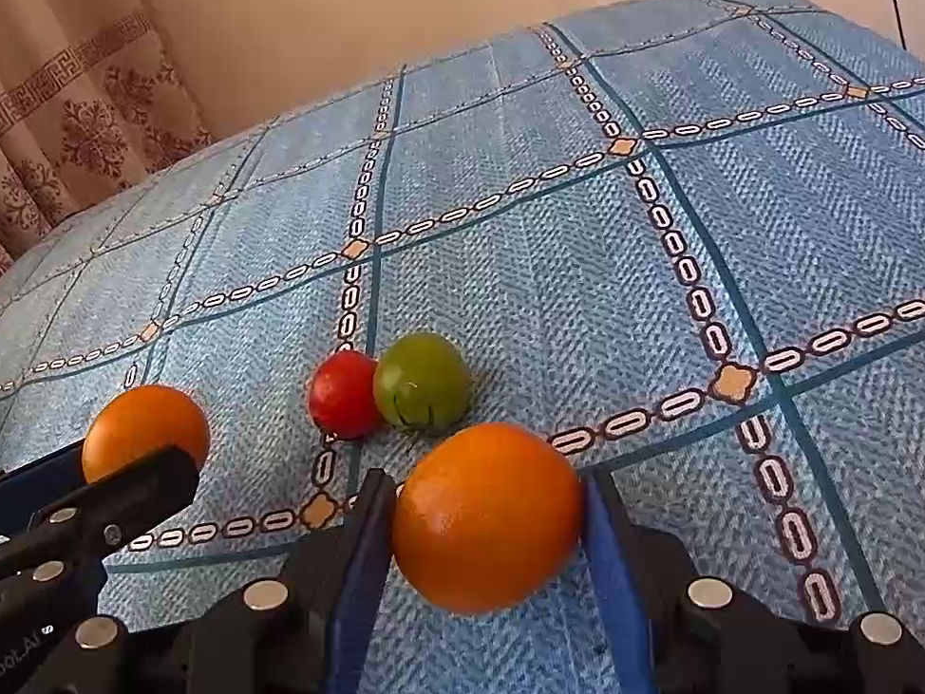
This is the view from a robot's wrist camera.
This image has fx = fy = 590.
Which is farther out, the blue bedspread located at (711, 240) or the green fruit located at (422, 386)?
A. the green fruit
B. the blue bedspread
B
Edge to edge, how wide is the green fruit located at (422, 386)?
1.1 in.
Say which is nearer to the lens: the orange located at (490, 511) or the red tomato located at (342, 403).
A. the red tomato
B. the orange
B
